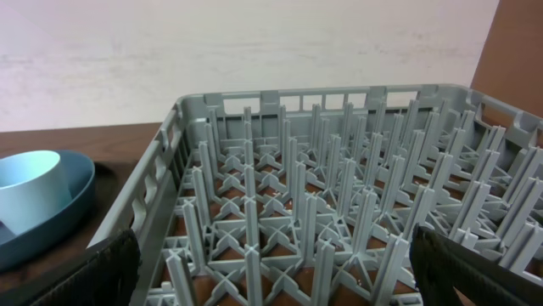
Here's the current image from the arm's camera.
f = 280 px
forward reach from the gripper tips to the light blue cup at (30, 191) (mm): 157
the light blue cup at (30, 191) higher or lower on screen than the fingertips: higher
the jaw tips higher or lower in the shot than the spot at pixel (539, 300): higher
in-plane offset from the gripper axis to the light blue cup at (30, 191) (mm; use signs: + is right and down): [-238, 78]
